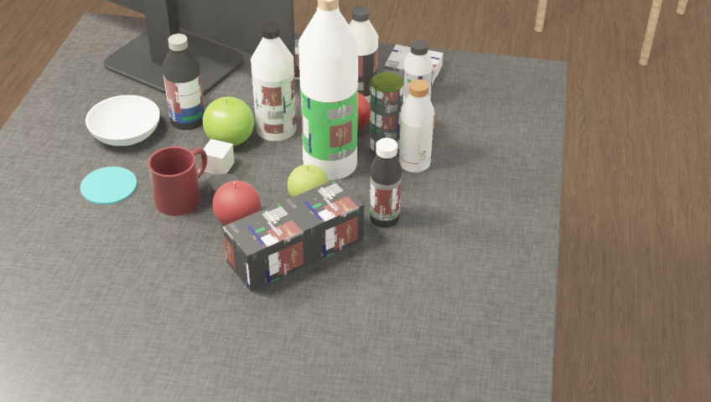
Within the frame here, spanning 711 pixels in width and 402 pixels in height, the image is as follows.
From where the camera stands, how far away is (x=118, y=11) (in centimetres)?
361.4

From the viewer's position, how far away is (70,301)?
1.434 meters

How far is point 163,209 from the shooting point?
5.132 ft

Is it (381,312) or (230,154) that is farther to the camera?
(230,154)

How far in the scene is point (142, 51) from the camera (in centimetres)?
188.8

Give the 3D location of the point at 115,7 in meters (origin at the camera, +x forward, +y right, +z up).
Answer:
(3.630, -0.859, 0.691)

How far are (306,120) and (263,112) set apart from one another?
0.413 ft

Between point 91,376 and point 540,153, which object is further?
point 540,153

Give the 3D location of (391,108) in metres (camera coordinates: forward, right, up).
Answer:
(1.614, 0.057, 0.147)

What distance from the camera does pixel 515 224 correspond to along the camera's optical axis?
1.559m

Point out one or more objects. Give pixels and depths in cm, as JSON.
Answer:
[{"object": "bowl", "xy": [122, 120], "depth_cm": 174.1}, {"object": "bottle", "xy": [417, 66], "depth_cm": 172.3}]

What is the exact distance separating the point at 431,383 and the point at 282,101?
563 millimetres

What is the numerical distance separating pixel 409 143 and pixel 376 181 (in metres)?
0.145

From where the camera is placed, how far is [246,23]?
1.703 metres

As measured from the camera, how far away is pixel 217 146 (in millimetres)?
1634

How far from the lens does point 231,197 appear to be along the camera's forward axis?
150.6cm

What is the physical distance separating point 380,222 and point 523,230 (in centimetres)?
21.9

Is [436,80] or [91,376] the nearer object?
[91,376]
